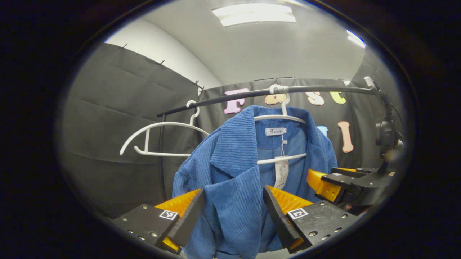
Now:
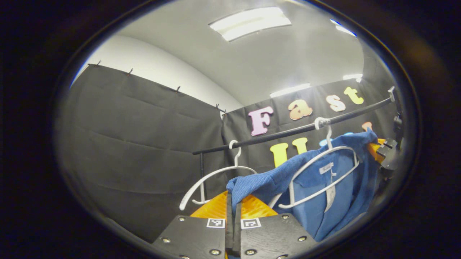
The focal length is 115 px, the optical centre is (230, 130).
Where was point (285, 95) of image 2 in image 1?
[265, 81]
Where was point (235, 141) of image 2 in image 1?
[192, 102]
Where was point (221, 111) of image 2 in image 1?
[199, 88]
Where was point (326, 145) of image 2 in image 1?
[279, 109]
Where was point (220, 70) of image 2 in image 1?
[209, 50]
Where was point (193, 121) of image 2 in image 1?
[169, 93]
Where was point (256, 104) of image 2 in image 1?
[235, 85]
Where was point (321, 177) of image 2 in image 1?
[265, 139]
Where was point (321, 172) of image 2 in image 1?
[267, 133]
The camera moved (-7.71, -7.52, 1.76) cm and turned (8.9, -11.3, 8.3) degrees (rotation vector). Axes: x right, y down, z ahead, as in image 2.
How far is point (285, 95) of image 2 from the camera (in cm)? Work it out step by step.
Match in image 1: (265, 81)
Lens distortion: too large to triangulate
Estimated depth: about 108.5 cm
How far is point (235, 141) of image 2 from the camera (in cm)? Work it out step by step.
Match in image 1: (192, 102)
Lens distortion: too large to triangulate
Estimated depth: about 36.0 cm
